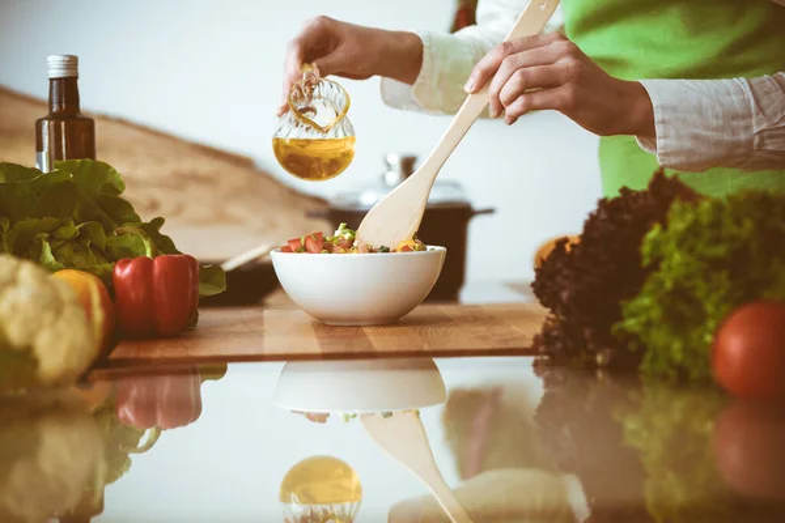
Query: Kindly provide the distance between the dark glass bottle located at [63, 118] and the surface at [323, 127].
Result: 0.9 ft
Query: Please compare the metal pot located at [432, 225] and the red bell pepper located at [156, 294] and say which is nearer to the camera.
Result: The red bell pepper
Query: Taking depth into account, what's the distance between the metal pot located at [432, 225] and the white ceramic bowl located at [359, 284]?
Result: 2.4 ft
